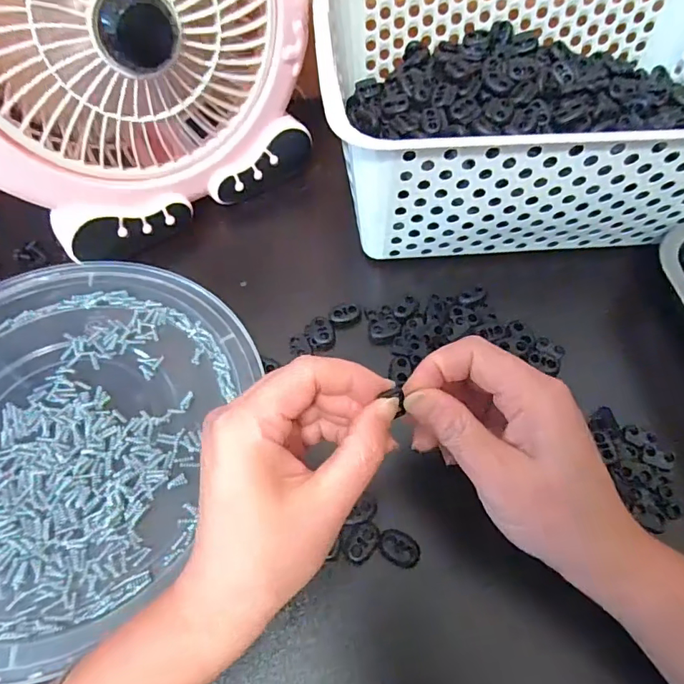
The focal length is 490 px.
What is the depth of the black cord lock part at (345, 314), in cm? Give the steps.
Endpoints: (329, 316), (361, 316)
Actual span: about 2.2 cm
Apparent span = 361 - 329 = 32 px
Distance from the camera = focal length * actual span / apparent span = 490 * 2.2 / 32 = 33.7 cm
